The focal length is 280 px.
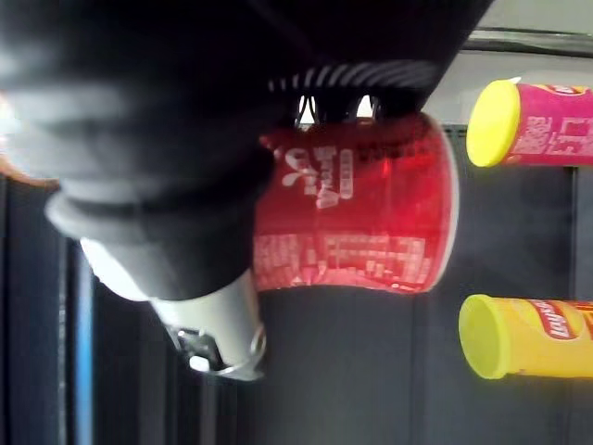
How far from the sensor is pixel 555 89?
20.3 cm

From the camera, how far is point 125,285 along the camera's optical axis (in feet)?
0.222

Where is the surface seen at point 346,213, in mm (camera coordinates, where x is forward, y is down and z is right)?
(82, -6, 17)

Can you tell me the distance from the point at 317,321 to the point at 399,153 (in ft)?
1.150

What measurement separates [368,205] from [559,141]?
222 mm

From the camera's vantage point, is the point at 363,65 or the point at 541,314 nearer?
the point at 363,65

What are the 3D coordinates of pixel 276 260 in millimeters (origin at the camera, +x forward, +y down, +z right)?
(87, 8, -4)

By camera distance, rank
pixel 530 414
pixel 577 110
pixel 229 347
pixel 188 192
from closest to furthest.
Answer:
pixel 188 192 < pixel 229 347 < pixel 577 110 < pixel 530 414

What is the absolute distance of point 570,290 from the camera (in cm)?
36.7

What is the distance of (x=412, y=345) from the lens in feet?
1.269

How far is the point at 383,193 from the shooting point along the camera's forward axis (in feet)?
0.265

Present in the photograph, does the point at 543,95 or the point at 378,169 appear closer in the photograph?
the point at 378,169

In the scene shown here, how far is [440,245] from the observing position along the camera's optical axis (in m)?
0.080

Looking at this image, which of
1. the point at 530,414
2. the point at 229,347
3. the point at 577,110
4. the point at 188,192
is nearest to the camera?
the point at 188,192

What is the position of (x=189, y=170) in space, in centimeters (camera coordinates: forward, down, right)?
(4.9, -1.1, -1.7)

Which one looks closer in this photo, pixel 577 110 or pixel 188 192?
pixel 188 192

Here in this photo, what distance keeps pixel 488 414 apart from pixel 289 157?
47.1 centimetres

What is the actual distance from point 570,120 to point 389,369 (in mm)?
335

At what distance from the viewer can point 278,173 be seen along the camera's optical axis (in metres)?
0.081

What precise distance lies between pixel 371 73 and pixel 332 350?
0.387 metres

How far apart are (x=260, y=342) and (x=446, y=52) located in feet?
0.291

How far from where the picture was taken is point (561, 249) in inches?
14.68

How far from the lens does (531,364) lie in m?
0.196
